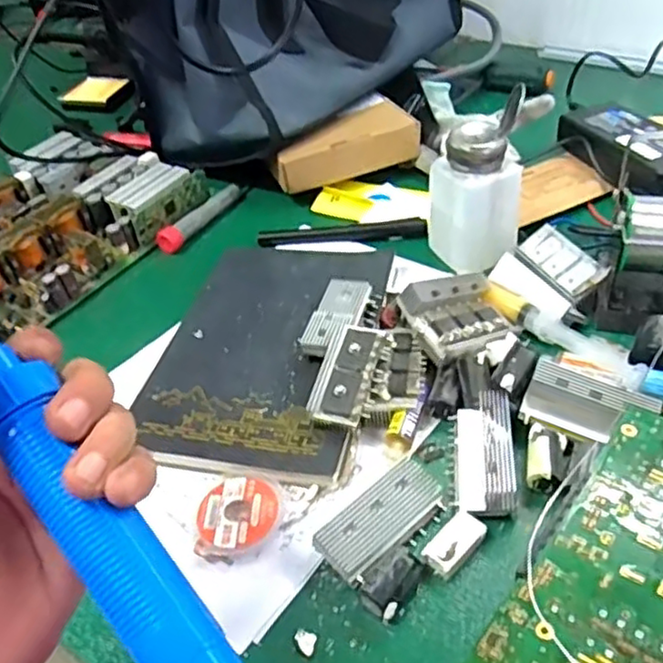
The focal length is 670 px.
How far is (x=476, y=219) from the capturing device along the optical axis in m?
0.48

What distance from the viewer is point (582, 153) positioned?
1.973 feet

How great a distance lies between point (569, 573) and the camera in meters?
0.29

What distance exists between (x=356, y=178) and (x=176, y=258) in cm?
17.9

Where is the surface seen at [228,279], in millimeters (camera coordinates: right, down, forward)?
(-80, -41, 520)

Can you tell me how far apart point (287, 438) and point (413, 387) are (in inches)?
3.18

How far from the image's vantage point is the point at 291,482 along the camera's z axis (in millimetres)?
379

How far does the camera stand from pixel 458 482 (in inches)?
14.50

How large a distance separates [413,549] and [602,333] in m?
0.21

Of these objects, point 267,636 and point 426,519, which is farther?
point 426,519

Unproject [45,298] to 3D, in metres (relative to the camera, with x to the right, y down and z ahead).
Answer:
(-0.222, -0.026, 0.519)

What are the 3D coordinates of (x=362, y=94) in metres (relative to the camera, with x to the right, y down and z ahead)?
(0.030, -0.232, 0.657)

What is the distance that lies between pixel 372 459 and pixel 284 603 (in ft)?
0.31

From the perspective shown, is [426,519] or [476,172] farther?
[476,172]

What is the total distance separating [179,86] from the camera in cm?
62.7

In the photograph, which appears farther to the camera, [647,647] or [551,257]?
[551,257]

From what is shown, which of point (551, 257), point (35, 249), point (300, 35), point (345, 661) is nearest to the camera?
point (345, 661)

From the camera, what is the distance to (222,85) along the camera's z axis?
0.59 metres

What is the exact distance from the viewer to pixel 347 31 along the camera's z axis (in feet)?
2.11

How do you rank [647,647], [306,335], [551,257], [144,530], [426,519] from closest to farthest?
[144,530] → [647,647] → [426,519] → [306,335] → [551,257]

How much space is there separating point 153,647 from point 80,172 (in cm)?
52.9

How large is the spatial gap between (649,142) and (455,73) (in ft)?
0.84

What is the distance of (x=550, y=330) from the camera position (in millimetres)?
425
